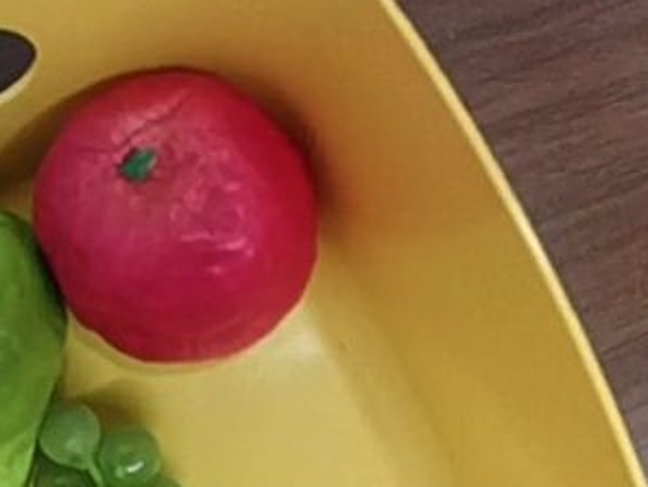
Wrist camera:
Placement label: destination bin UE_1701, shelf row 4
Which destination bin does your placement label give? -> The label gives destination bin UE_1701.
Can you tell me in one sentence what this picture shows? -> A round red toy fruit sits in a yellow container, with some green items beside it at the left edge.
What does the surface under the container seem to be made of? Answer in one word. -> Wood
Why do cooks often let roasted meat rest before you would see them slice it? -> Resting helps the meat hold on to its juices, so less liquid runs out when it is cut.
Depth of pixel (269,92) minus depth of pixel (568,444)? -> About 5.3 centimetres
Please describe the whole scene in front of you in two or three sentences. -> I'm looking down into a smooth yellow container with a curved rim, resting on a dark brown wood-grain surface. Inside is a shiny, round red fruit-like object with a small green spot near its top. Along the left edge I can see part of a bright green object and, below it, a few round green balls that look like grapes.
